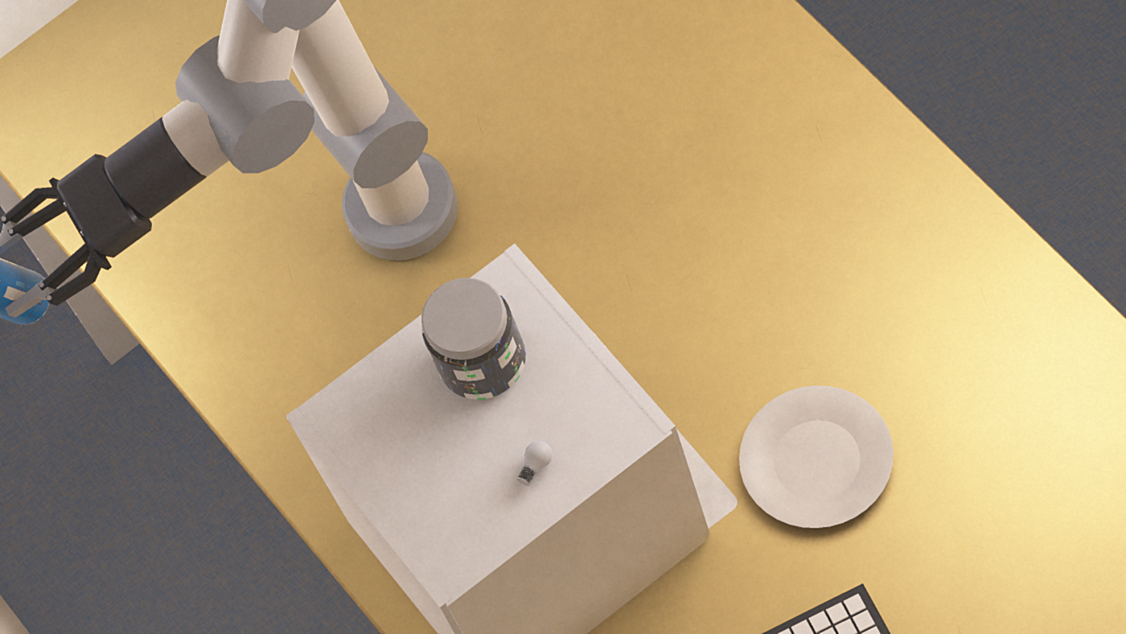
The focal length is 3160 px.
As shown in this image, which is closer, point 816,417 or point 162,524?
point 816,417

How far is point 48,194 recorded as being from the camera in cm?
298.8

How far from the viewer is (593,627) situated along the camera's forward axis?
312.2 cm

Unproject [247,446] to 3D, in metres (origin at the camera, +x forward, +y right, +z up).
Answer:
(3.271, -0.327, -0.134)

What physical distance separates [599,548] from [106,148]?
0.815 meters

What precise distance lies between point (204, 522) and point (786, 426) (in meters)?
1.083

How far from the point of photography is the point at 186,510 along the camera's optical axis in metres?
4.019

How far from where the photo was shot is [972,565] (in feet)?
10.134

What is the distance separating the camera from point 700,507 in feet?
10.114

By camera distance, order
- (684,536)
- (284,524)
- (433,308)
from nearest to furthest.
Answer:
1. (433,308)
2. (684,536)
3. (284,524)

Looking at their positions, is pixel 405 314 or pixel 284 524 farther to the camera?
pixel 284 524

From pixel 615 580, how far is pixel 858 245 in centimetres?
45.6

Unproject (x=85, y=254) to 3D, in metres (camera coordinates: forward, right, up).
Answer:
(2.970, -0.448, 0.059)

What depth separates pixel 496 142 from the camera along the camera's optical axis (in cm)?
338.0

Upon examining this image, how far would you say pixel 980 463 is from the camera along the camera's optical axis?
3133mm

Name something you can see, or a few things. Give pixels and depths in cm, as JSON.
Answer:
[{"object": "plate", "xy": [815, 456], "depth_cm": 316.0}, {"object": "bulb", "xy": [534, 461], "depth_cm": 289.2}]

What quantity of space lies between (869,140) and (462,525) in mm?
693

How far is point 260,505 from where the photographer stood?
4.005 m
